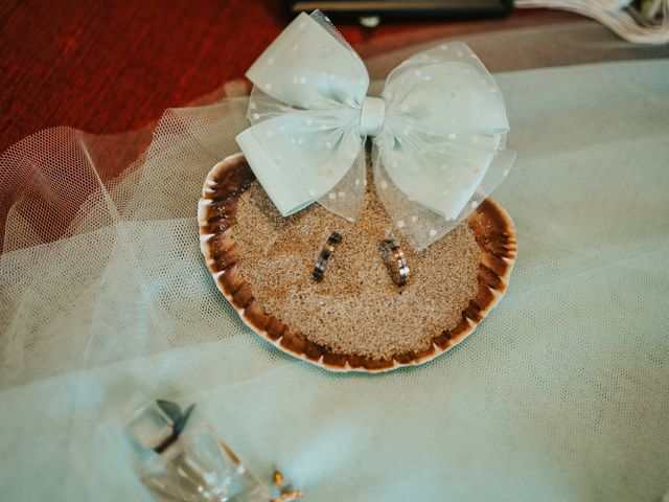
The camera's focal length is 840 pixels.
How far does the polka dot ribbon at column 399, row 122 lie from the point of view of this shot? The camera is 32 centimeters from the polka dot ribbon at column 399, row 122.
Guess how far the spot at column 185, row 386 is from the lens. The camera is 31 centimeters from the spot at column 185, row 386.
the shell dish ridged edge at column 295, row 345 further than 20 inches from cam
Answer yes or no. no
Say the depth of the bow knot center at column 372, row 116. Estimated at 32 centimeters.
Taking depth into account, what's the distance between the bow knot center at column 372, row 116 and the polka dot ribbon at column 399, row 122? It's about 1 centimeter.
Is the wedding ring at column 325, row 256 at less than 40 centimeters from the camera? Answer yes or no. yes
